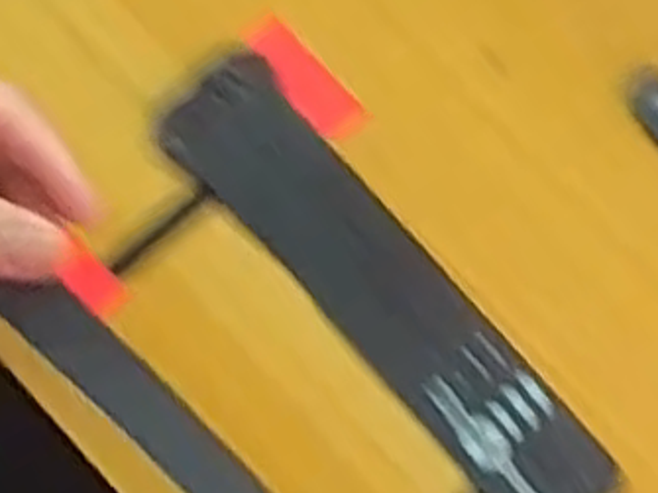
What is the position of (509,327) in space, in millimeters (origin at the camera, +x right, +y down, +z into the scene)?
(64, 28, 418)

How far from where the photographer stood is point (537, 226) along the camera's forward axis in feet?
1.383

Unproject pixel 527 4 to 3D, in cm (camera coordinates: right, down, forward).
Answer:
(7.5, -9.1, 43.2)

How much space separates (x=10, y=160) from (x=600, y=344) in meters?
0.211

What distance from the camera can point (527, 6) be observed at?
0.433 m

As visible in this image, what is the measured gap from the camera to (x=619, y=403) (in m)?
0.418

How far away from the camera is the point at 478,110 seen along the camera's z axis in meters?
0.428

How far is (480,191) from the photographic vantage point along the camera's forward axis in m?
0.424

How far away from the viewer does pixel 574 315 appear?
1.375 ft

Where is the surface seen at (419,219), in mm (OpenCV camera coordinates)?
(33, -10, 423)

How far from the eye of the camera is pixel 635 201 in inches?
16.50

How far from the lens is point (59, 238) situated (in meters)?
0.335

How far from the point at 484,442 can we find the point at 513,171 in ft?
0.317

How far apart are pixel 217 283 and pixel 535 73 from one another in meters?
0.139

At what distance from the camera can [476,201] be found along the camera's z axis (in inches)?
16.68
